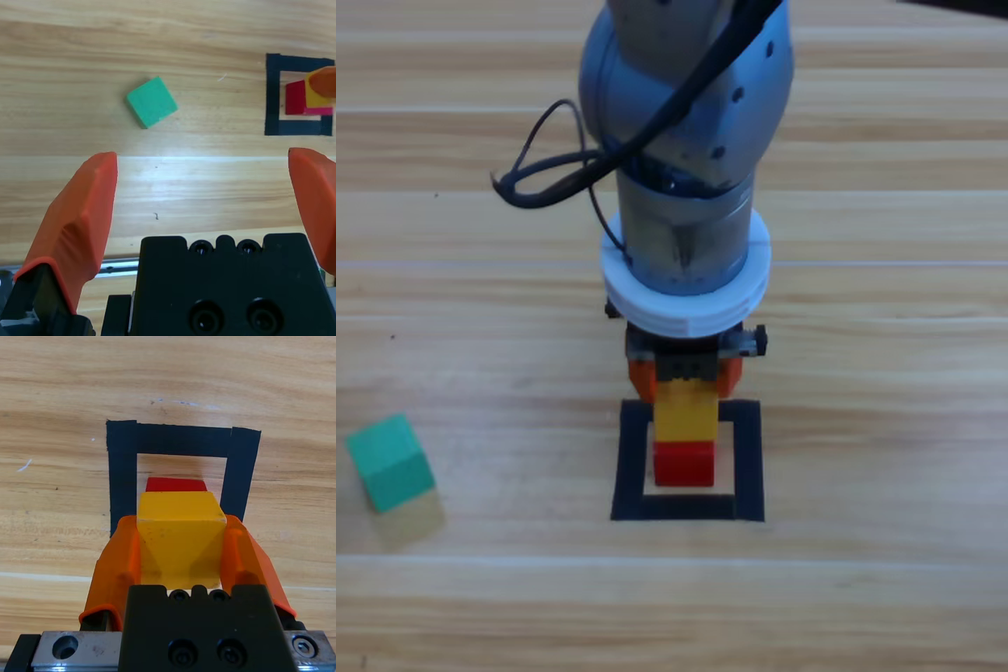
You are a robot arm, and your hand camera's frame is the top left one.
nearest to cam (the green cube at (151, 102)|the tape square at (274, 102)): green cube
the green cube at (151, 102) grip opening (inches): 1.7
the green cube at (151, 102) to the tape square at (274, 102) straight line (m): 0.168
